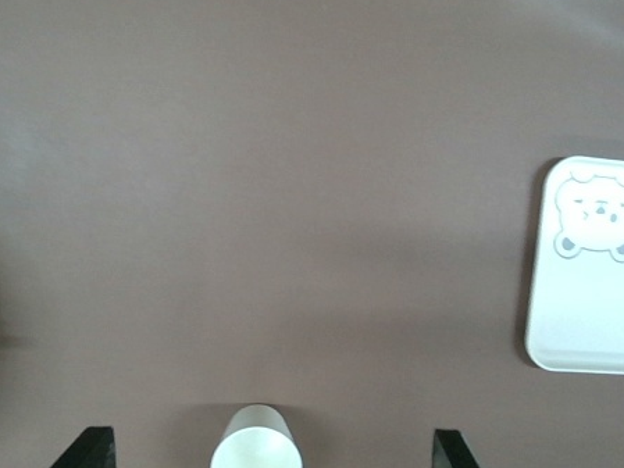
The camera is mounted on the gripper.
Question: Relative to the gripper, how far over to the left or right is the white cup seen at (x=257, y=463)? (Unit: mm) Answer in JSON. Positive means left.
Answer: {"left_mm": 32}

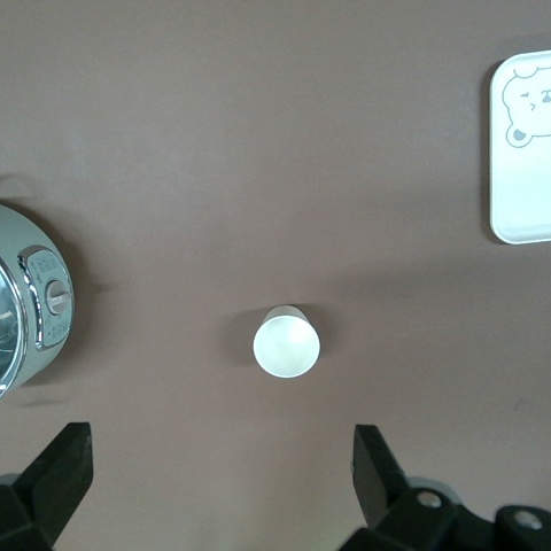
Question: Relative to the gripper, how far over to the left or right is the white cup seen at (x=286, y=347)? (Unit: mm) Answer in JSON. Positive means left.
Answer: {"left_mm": -51}

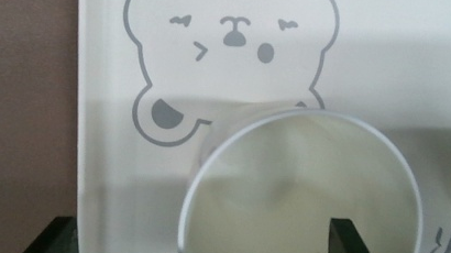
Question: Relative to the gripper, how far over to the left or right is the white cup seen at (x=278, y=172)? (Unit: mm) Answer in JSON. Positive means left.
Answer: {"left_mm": -34}

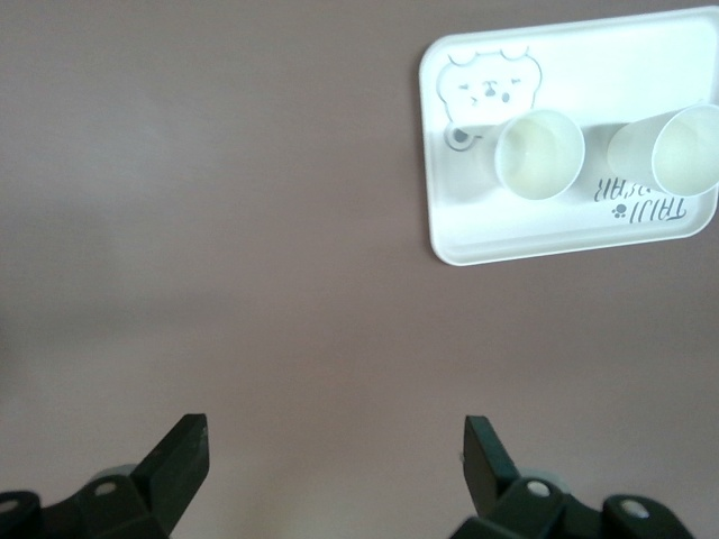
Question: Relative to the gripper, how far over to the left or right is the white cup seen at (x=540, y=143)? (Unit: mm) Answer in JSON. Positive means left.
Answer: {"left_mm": -190}

